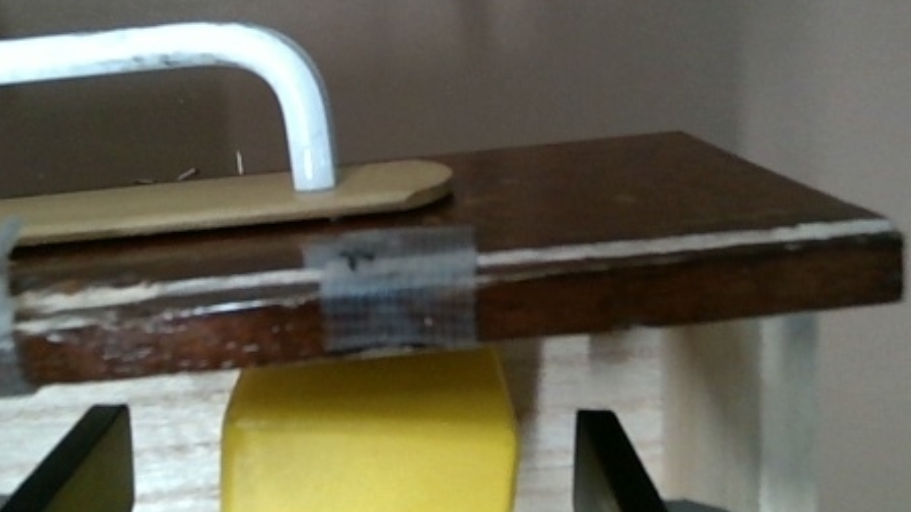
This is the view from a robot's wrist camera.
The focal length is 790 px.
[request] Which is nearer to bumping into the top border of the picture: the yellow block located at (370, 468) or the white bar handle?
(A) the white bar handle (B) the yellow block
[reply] A
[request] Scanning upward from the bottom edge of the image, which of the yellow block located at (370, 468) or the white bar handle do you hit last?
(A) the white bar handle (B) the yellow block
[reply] A
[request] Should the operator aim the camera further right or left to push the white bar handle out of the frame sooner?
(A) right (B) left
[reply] A
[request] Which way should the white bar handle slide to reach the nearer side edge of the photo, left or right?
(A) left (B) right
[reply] A
